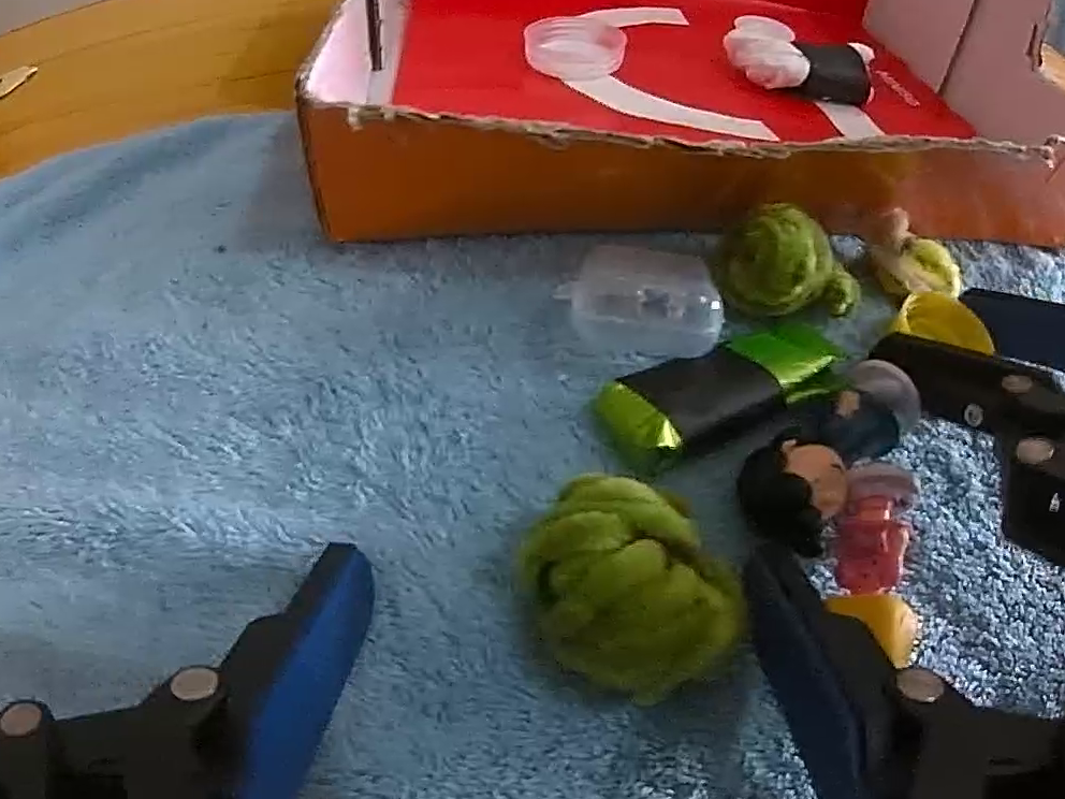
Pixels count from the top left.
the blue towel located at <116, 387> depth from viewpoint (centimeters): 14
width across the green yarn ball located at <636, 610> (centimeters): 3
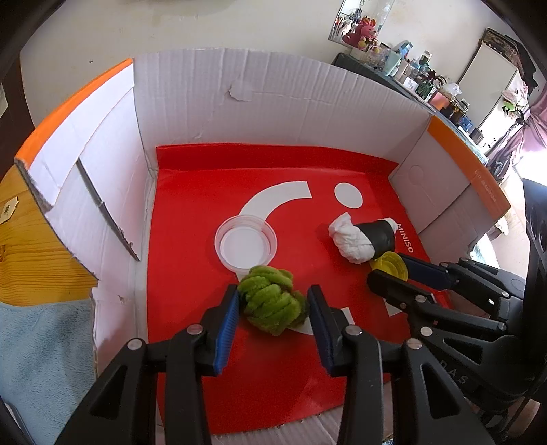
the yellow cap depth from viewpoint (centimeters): 15
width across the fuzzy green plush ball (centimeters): 3
